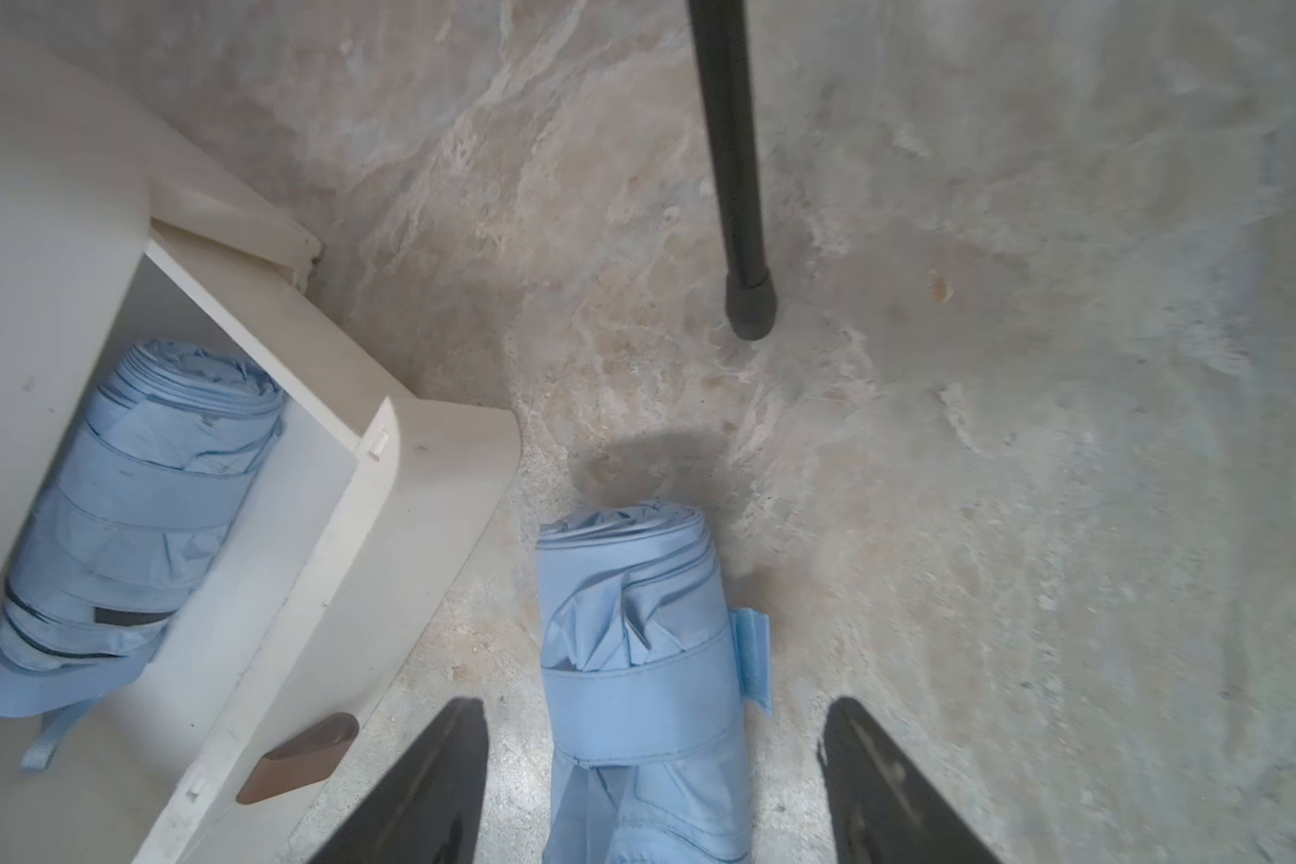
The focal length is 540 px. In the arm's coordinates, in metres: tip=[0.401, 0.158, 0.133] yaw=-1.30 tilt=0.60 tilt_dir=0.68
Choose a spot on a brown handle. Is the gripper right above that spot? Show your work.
Brown handle: at (302, 762)
Spot straight below the gripper: (720, 594)
Error right in the picture ≈ -0.150 m
Error up in the picture ≈ -0.062 m
Picture right, in the arm's axes = (cos(yaw), sin(yaw)) = (cos(-1.30), sin(-1.30)) = (0.267, -0.964)
Picture up, in the arm's axes = (-sin(yaw), cos(yaw)) = (0.964, 0.267)
Move = error right · picture right + error up · picture up = -0.150 · (0.267, -0.964) + (-0.062) · (0.964, 0.267) = (-0.100, 0.128) m
New position = tip + move = (0.401, 0.158) + (-0.100, 0.128) = (0.301, 0.286) m
Distance to move = √((-0.100)² + 0.128²) = 0.162 m
Lined up (within 0.02 m)? 0.162 ≥ 0.02, so no
